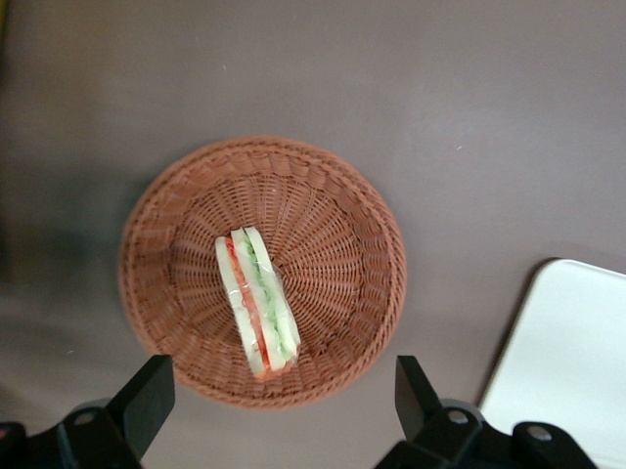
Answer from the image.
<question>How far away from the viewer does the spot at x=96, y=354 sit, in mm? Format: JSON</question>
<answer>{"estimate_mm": 454}</answer>
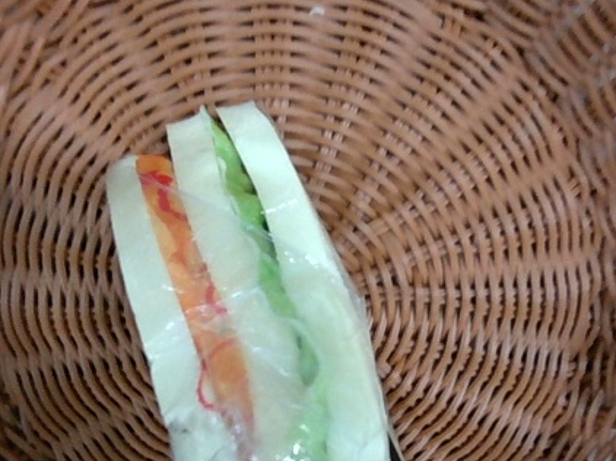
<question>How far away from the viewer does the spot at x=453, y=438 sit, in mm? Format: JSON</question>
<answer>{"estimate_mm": 194}</answer>
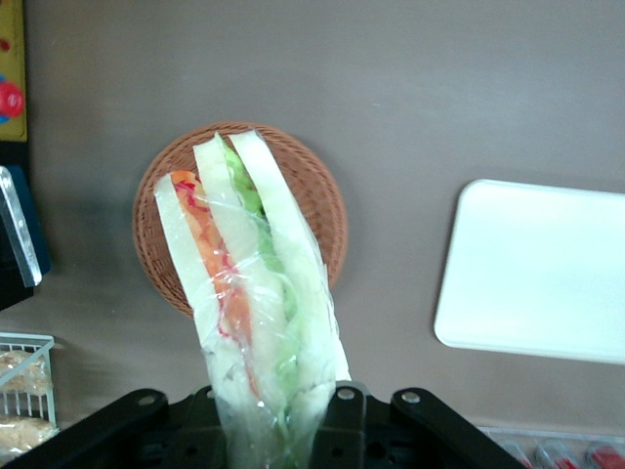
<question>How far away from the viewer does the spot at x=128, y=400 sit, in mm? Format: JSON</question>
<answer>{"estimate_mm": 110}</answer>
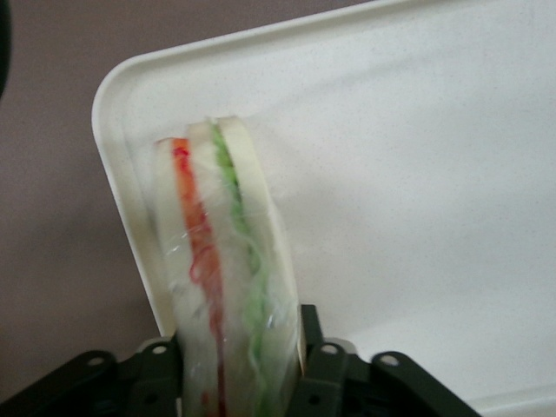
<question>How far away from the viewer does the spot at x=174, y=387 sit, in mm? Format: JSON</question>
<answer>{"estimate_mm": 91}</answer>
